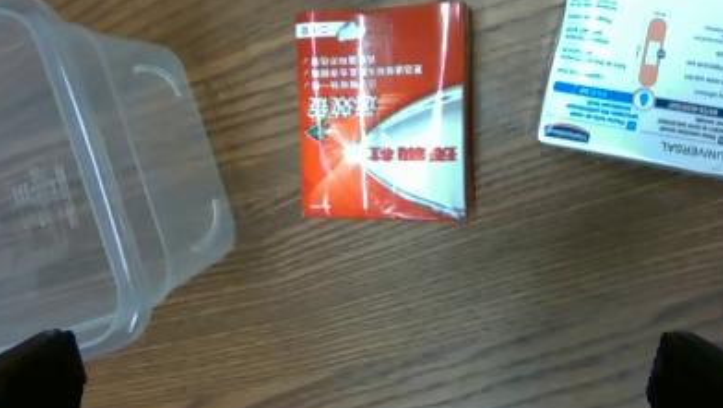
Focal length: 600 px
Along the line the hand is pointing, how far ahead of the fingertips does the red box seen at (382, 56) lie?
165mm
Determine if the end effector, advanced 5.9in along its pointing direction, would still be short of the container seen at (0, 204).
yes
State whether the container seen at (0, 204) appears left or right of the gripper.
left
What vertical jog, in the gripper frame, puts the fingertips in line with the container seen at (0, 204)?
102mm down
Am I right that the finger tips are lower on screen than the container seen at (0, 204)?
yes
